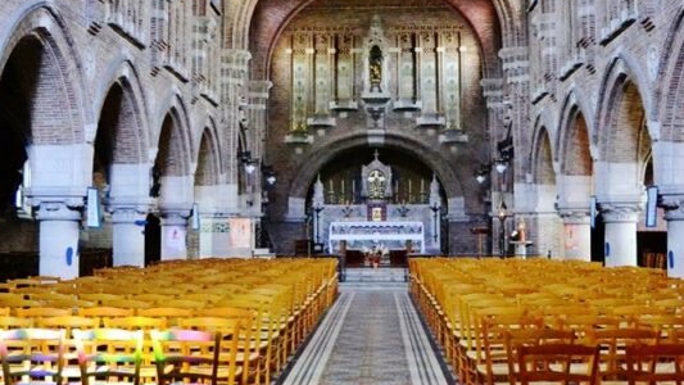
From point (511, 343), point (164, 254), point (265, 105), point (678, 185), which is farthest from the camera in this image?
point (265, 105)

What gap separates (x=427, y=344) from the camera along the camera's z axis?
44.7 ft

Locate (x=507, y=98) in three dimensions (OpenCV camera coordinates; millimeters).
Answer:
(6671, -3810, 35190)

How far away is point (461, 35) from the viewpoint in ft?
130

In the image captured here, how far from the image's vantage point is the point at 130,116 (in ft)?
68.2

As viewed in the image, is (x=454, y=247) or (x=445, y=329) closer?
(x=445, y=329)

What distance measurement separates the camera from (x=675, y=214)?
16030mm

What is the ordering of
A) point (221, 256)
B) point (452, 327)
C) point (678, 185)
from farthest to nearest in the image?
1. point (221, 256)
2. point (678, 185)
3. point (452, 327)

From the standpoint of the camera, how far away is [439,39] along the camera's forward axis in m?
39.9

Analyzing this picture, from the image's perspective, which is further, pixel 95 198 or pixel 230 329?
pixel 95 198

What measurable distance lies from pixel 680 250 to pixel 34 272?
1773 centimetres

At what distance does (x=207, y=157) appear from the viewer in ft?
101

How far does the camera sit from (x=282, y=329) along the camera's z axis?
36.0 ft

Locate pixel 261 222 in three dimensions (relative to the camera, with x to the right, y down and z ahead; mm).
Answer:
(-3514, 1300, 38001)

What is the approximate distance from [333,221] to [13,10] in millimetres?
24205

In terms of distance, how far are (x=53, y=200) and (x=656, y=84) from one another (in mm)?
11678

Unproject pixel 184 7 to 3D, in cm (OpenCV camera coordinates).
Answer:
(-467, -549, 2571)

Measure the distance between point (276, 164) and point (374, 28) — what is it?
24.9 feet

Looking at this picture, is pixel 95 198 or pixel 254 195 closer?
pixel 95 198

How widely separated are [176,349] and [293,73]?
3331 cm

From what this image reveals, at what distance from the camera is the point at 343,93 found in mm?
39867

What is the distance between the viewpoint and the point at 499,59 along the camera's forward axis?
122 ft

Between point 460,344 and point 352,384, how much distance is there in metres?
1.31
